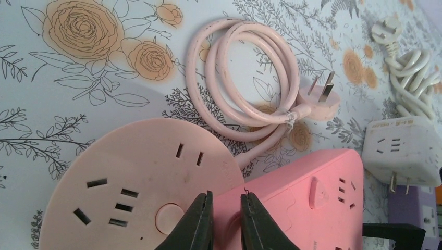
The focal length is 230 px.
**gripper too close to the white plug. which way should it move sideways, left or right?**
left

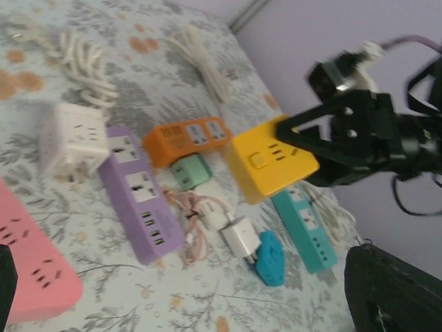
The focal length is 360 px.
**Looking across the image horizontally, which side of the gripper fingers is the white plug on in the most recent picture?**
left

